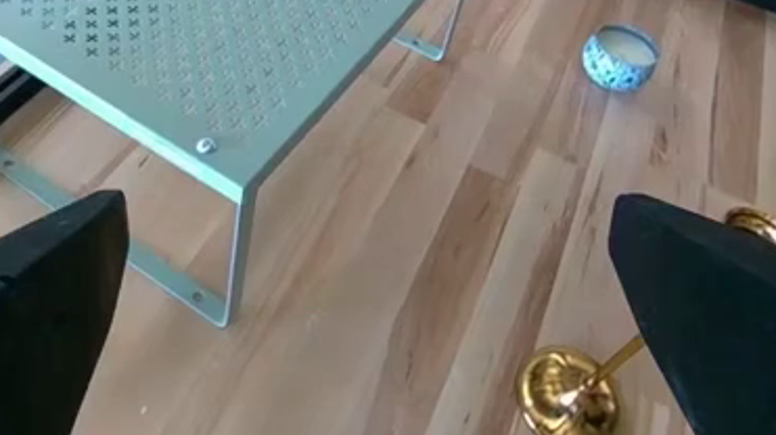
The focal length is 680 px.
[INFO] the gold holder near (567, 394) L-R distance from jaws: Right: 5.8 in
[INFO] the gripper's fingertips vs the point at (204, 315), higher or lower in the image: Higher
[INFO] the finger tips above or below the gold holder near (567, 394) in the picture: Above
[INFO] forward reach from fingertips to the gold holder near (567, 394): 9.2 in
